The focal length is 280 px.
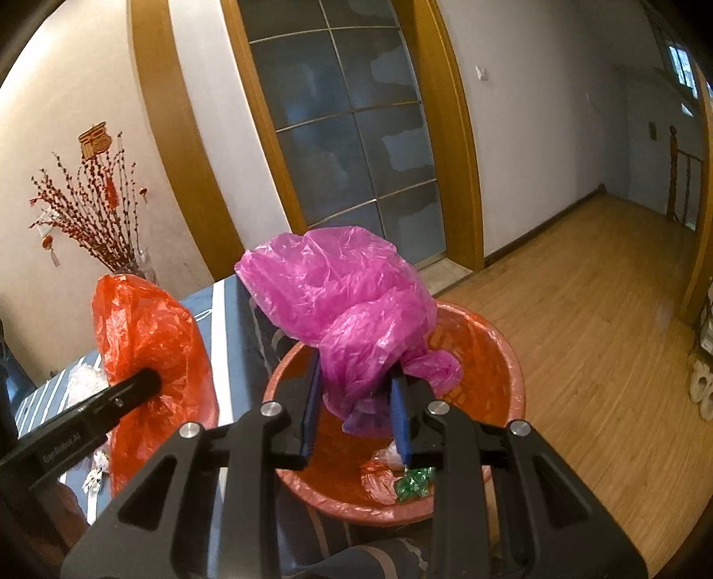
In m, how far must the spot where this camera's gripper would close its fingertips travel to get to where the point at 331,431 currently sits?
0.30

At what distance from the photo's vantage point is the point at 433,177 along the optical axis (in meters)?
1.53

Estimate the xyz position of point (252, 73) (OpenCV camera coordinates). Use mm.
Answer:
(-359, -761, 682)

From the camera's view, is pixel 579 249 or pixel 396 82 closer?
pixel 396 82

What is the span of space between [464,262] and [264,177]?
52.14 inches

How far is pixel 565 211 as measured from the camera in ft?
6.27

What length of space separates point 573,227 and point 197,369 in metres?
2.64

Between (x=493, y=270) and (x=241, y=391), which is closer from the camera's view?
(x=241, y=391)

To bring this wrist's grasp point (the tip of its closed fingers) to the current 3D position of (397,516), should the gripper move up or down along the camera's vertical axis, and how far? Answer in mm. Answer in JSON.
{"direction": "down", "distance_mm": 133}

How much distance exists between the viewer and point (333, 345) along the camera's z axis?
0.10 meters

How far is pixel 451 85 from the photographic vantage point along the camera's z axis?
1.02 metres

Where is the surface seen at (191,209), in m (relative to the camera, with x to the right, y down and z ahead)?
(-0.576, -0.286, 0.812)

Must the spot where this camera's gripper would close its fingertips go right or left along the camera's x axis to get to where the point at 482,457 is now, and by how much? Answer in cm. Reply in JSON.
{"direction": "right", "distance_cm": 3.6}

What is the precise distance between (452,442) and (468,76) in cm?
162.8

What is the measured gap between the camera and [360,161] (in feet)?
4.32

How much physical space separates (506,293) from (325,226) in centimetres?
107.1

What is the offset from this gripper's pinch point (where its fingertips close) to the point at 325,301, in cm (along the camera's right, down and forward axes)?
(-1.4, -3.2, -0.9)

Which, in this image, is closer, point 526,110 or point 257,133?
point 257,133

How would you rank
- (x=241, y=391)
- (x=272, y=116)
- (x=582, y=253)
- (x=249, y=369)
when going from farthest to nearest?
(x=582, y=253), (x=272, y=116), (x=249, y=369), (x=241, y=391)

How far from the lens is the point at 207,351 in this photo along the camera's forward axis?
0.37 metres

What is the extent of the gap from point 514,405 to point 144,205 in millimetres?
1107

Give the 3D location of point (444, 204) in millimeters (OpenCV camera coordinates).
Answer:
(554, -538, 1582)

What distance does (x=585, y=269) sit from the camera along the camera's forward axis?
132.2 cm

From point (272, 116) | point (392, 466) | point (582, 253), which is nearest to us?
point (392, 466)

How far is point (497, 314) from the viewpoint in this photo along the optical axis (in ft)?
4.21

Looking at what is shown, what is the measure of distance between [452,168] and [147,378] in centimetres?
158.6

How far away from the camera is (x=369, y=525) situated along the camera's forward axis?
0.16m
